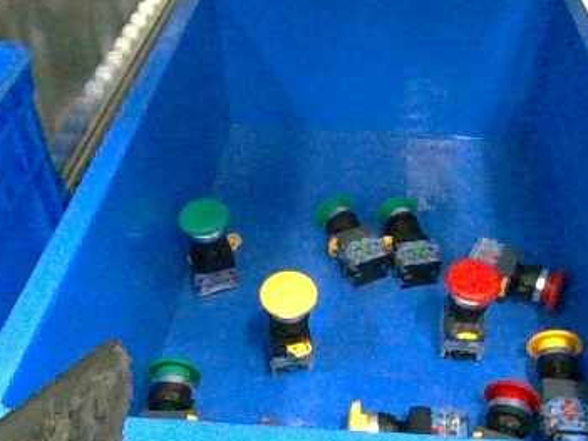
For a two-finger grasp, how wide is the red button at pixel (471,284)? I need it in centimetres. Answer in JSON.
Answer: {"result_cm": 4.0}
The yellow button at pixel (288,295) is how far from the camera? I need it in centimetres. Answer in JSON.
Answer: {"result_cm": 46.9}
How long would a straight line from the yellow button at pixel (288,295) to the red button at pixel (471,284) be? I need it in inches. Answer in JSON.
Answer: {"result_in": 5.1}
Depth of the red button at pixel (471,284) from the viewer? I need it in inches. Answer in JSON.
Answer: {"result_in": 18.7}
